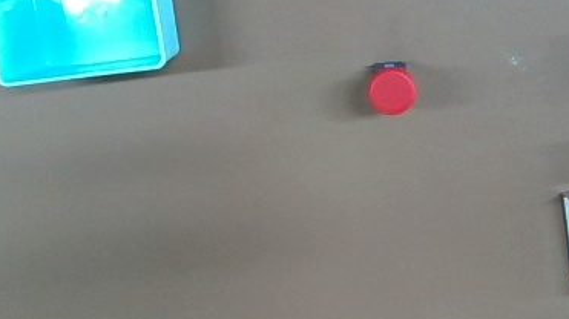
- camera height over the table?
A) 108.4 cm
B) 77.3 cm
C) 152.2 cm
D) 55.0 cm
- D
